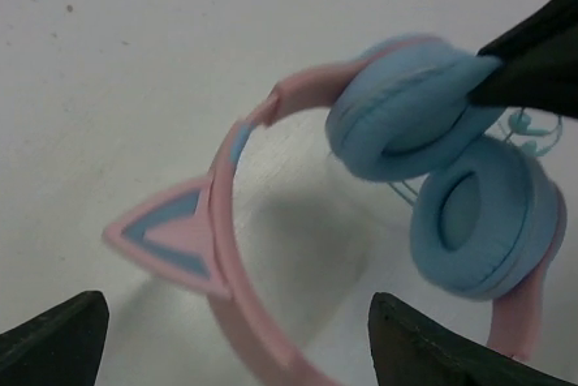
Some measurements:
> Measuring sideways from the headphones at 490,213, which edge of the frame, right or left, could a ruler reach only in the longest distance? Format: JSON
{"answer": "left"}
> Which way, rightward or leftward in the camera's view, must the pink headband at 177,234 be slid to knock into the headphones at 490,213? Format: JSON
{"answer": "rightward"}
